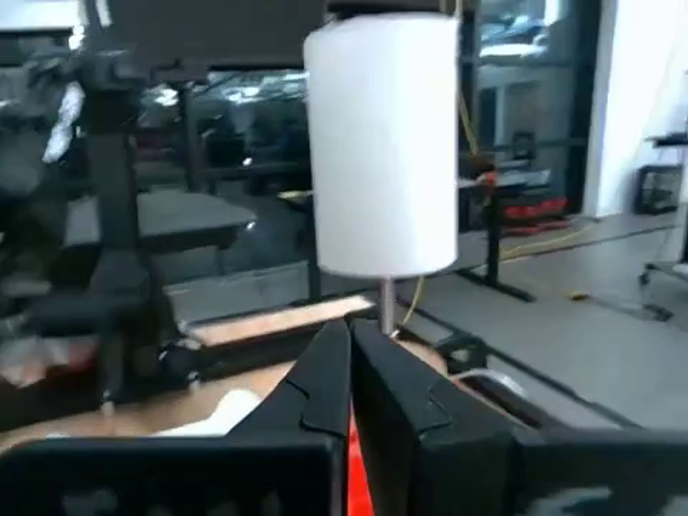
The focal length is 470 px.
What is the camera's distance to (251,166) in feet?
11.832

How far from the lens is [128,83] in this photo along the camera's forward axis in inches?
19.37

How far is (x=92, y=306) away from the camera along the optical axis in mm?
504

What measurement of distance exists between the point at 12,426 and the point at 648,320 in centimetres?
320.9

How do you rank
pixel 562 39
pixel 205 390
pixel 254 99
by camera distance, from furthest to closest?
pixel 562 39
pixel 254 99
pixel 205 390

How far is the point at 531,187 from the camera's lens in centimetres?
306.6

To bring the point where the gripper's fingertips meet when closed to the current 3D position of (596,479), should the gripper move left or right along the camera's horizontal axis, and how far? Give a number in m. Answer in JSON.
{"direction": "right", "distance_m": 0.017}

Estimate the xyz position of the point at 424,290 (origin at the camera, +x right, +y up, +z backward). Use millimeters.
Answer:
(580, -236, -3449)

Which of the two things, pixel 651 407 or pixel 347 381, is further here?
pixel 651 407

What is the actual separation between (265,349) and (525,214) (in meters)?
4.646

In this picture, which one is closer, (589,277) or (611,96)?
(589,277)

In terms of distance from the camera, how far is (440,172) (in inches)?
19.12

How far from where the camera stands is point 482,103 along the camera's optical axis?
14.962ft

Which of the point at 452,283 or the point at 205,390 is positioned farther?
the point at 452,283

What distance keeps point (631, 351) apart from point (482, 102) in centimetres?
284.9

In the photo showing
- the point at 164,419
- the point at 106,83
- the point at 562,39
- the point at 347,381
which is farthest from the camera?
the point at 562,39

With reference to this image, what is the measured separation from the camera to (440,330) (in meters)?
2.790

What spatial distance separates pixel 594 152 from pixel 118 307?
5507 mm

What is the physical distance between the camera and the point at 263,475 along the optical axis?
0.035 m

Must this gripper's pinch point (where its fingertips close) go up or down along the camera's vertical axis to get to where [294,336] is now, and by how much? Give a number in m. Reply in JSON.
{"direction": "down", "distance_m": 0.103}

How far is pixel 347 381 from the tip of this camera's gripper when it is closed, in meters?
0.035

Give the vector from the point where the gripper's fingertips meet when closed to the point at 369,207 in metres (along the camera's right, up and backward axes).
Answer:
(0.022, 0.070, -0.365)

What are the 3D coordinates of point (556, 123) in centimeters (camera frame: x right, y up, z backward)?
(219.5, 139.1, -500.2)

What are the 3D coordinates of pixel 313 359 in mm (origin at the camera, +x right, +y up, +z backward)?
(-6, -18, -82)

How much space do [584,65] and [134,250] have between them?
5.570 m

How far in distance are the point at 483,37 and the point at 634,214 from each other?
8.637 feet

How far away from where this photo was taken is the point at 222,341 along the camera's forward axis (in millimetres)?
700
